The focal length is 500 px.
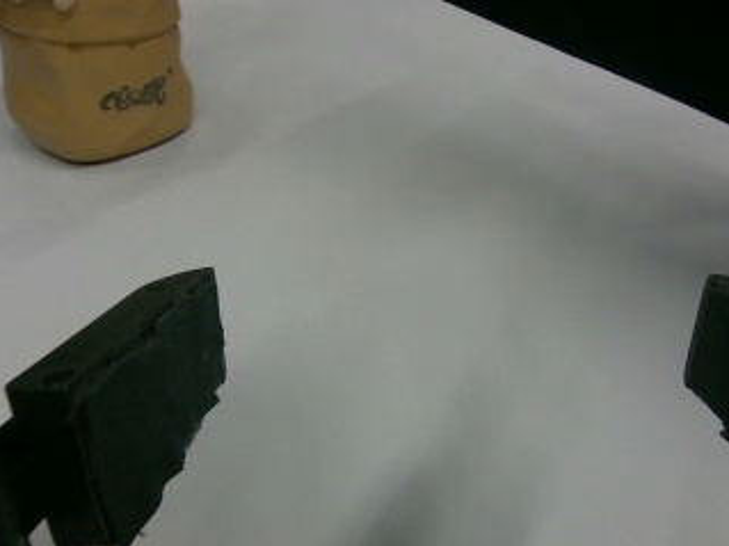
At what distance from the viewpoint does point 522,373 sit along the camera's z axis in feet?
0.675

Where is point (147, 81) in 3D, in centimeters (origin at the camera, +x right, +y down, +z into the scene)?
(-10.4, -9.3, 24.9)

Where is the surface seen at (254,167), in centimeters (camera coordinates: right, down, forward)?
(-5.9, -5.7, 27.7)

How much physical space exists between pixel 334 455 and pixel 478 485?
2.03 inches

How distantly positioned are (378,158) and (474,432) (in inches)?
6.93

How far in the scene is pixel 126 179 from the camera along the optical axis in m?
0.257

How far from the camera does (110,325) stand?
7.8 cm

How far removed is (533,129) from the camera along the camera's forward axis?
353 millimetres

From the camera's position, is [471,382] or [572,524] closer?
[572,524]

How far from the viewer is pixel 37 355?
0.186 metres

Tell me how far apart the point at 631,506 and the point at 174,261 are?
0.208 m

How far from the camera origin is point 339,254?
240mm

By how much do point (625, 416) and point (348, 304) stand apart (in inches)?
4.96

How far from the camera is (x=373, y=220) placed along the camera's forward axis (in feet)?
0.855

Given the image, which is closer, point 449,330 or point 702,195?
point 449,330

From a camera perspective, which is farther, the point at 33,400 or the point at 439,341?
the point at 439,341

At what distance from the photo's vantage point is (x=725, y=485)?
181 mm
